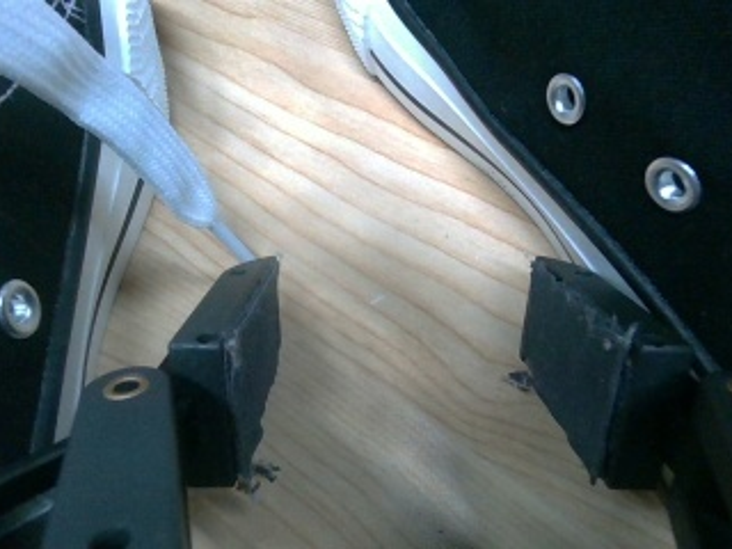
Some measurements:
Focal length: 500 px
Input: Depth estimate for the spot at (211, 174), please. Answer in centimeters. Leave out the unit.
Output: 13
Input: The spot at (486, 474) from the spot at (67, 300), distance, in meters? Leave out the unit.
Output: 0.08
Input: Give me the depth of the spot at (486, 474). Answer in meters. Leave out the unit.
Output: 0.10
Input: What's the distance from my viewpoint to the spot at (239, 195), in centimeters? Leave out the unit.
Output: 13
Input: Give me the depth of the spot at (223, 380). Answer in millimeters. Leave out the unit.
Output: 66
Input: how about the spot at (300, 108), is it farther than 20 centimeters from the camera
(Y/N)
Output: N
